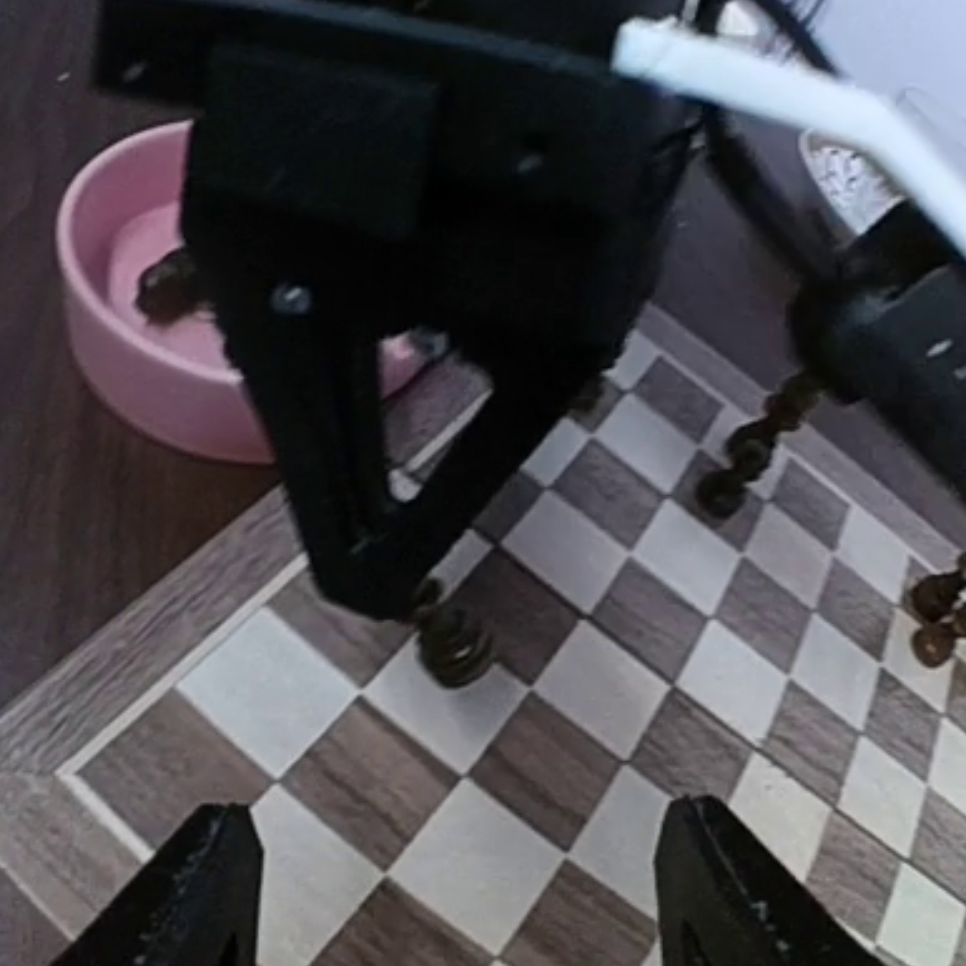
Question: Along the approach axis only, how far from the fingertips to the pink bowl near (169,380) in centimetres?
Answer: around 13.9 cm

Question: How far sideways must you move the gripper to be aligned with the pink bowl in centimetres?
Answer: left: 7.6 cm

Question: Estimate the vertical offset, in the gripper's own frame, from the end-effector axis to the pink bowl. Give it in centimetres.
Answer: up: 0.2 cm

